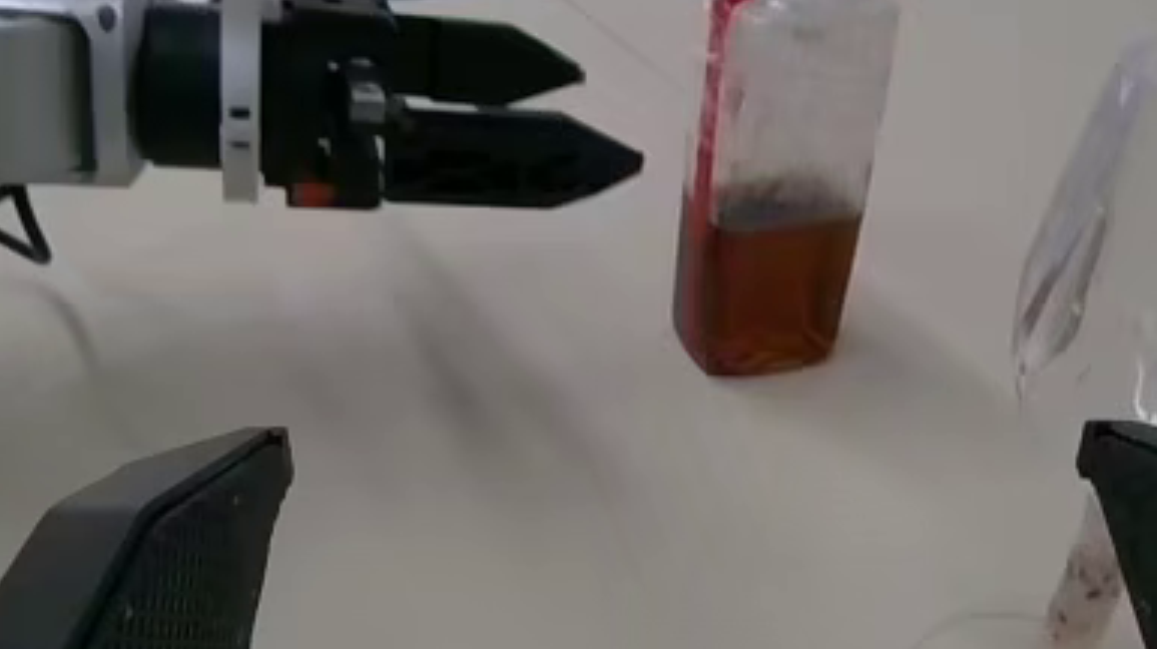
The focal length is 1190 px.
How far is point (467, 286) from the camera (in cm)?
44.3
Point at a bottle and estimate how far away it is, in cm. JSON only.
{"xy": [803, 34], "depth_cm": 33.5}
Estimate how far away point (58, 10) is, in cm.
30.9
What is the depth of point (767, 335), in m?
0.397
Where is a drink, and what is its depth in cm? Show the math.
Pixel: (761, 262)
Edges: (676, 274), (847, 290)
Apparent size = √((847 − 676)² + (290 − 274)²) = 172 px
Real size ≈ 5.7 cm
Distance = focal length × real size ÷ apparent size = 1190 × 5.7 ÷ 172 = 39.4 cm
